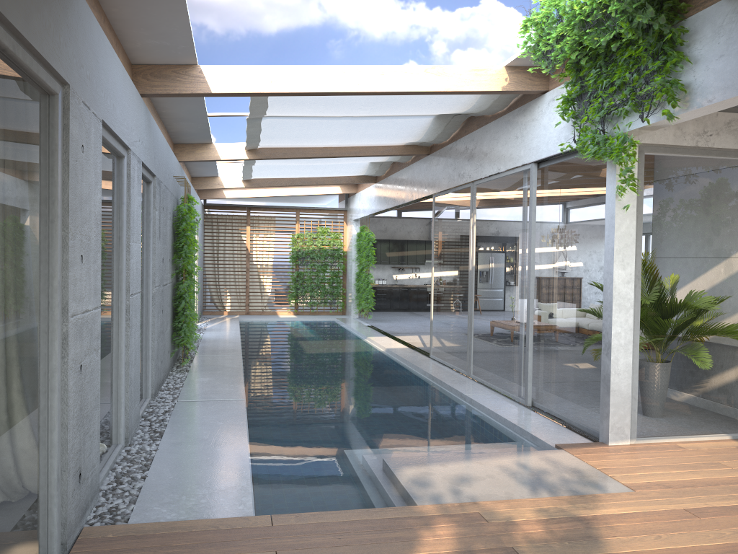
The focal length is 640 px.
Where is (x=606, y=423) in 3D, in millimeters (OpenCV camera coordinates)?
(2098, 1289, 5646)

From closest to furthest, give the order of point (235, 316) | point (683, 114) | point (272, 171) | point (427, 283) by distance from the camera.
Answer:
point (683, 114), point (272, 171), point (235, 316), point (427, 283)

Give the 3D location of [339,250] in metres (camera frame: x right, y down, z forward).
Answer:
(-0.87, -0.76, 18.56)

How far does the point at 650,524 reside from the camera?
3905 millimetres

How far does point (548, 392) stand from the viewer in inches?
271

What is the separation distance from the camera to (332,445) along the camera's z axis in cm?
577

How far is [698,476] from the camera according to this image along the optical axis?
15.8ft

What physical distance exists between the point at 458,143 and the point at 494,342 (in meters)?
3.14

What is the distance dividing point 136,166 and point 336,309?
1329 centimetres

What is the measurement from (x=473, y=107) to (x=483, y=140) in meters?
0.79

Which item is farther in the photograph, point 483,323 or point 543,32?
point 483,323

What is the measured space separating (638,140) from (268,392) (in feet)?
16.9

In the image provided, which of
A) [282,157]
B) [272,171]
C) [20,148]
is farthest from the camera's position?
[272,171]

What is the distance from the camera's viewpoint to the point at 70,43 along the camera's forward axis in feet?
11.0

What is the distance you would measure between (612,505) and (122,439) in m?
3.81

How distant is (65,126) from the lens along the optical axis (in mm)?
3340

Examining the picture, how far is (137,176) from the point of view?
5671 millimetres

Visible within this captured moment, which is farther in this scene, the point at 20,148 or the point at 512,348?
the point at 512,348

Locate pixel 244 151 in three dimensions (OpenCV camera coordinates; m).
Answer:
(-2.00, -2.01, 10.27)

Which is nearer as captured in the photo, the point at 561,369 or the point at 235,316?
the point at 561,369

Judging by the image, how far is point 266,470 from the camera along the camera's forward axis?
5.05 m

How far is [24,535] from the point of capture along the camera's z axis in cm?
293

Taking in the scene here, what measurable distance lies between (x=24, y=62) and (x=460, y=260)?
7.27 metres
